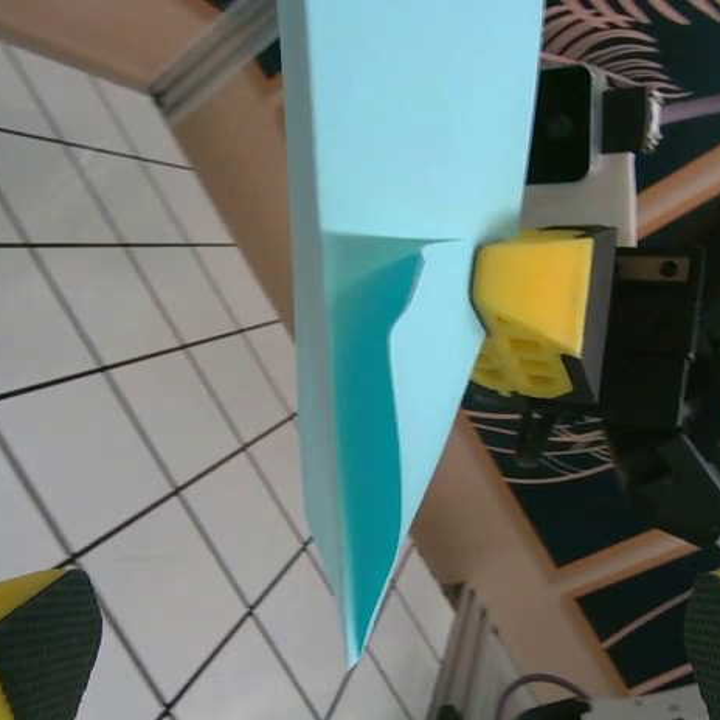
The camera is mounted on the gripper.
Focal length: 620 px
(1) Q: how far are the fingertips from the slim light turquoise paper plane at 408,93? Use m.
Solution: roughly 0.097 m
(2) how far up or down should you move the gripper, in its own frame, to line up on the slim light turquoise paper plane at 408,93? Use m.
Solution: 0.068 m up
